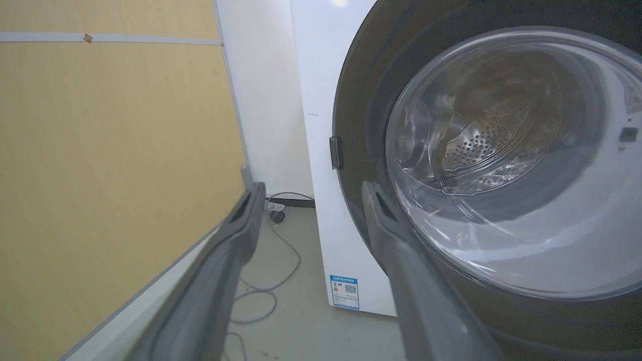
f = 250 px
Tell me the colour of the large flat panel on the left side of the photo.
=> The panel is a pale yellowish tan.
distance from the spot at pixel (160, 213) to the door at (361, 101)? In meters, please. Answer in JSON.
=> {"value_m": 0.748}
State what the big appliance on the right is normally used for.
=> It is normally used for doing laundry.
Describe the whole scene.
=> A white front-loading laundry machine with a round, dark-rimmed door stands on the right, facing a pale tan panel on the left. Between them is a grey floor with a loose cable lying on it. Two dark gripper fingers reach in from the bottom of the view.
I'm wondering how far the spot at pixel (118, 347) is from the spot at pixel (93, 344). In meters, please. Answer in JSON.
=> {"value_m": 0.062}
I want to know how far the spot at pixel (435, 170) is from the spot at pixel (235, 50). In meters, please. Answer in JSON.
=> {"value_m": 0.924}
